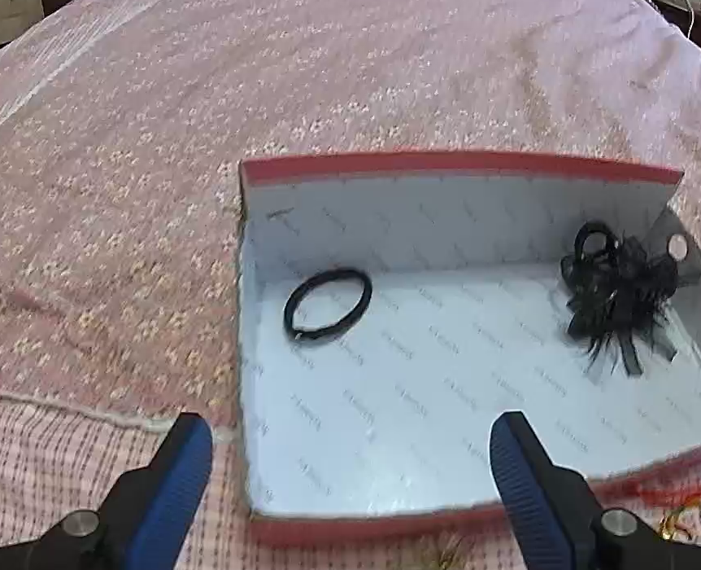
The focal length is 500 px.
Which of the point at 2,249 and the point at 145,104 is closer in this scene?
the point at 2,249

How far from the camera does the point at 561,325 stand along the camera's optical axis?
282 mm

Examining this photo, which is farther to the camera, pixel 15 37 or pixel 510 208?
pixel 15 37

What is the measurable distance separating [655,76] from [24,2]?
2376 mm

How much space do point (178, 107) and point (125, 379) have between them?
30.4cm

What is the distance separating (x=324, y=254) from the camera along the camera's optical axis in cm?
29.3

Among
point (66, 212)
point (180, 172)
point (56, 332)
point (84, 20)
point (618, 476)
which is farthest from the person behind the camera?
point (84, 20)

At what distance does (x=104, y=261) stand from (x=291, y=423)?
0.169 meters

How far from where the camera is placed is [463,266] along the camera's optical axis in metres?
0.316

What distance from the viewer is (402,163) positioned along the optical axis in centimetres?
25.1

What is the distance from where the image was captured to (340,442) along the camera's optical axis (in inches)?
9.04

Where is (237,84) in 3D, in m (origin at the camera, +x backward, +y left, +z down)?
(-0.482, 0.117, -0.209)

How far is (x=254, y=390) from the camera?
24.8 centimetres

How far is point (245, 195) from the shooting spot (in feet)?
0.826

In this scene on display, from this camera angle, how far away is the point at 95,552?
0.211 ft

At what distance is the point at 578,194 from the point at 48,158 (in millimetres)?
430

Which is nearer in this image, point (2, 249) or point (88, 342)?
point (88, 342)

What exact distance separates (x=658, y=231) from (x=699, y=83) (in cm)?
60.8

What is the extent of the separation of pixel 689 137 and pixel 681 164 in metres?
0.088

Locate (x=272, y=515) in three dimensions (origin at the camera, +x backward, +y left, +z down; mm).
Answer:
(-162, 28, 81)

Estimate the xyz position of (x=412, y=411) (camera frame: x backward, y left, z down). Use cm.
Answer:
(-24.1, -3.1, 6.3)

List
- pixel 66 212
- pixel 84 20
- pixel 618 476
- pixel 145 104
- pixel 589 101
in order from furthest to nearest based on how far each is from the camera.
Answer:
pixel 84 20, pixel 589 101, pixel 145 104, pixel 66 212, pixel 618 476

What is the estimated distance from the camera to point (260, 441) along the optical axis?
22.9 centimetres
